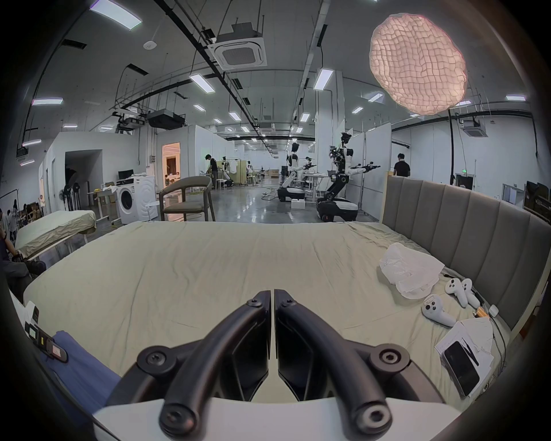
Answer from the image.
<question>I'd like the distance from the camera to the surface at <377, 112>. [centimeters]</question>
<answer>616.7 cm from the camera.</answer>
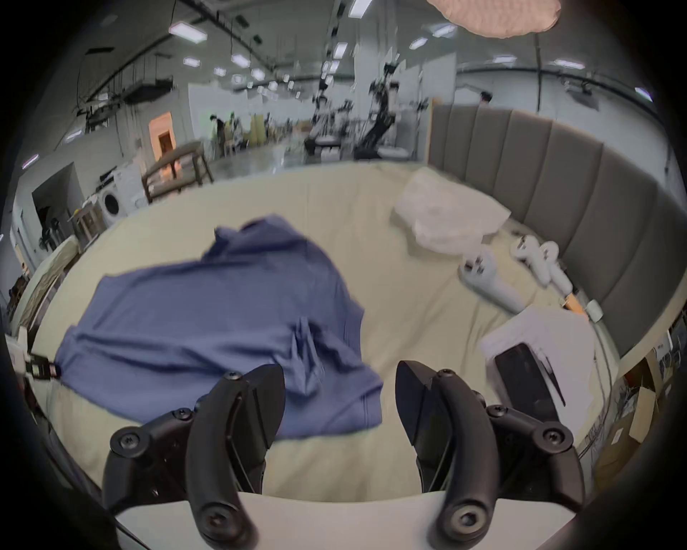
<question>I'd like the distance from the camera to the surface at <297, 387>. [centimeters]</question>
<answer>17.7 cm from the camera.</answer>
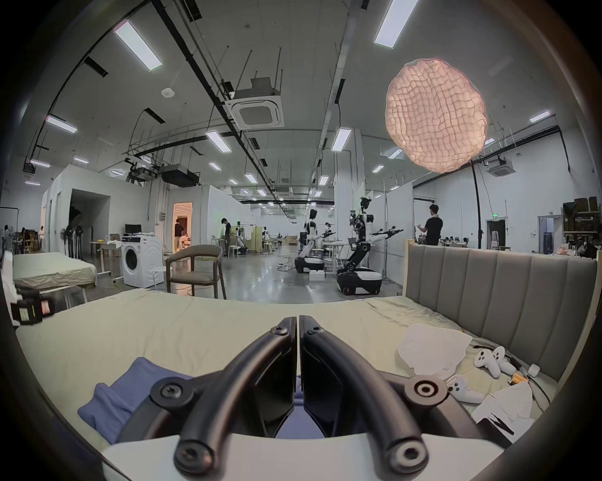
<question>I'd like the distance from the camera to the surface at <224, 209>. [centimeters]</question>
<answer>756.2 cm from the camera.</answer>
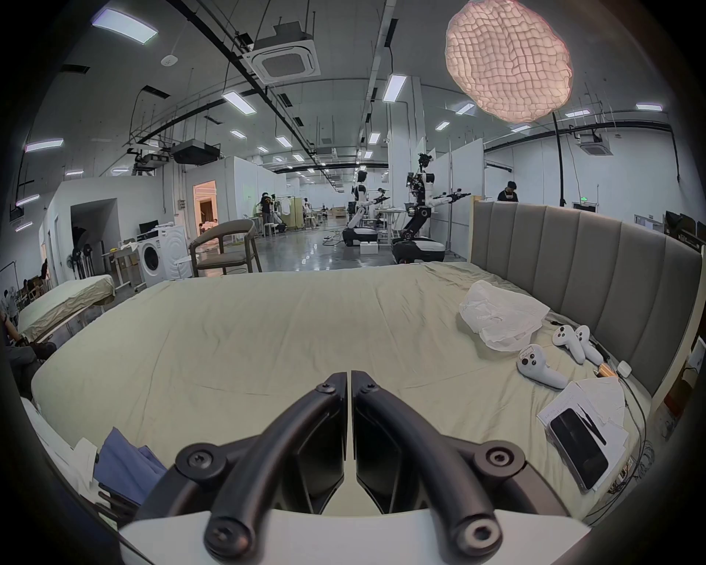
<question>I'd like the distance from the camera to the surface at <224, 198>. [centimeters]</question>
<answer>603.9 cm from the camera.</answer>
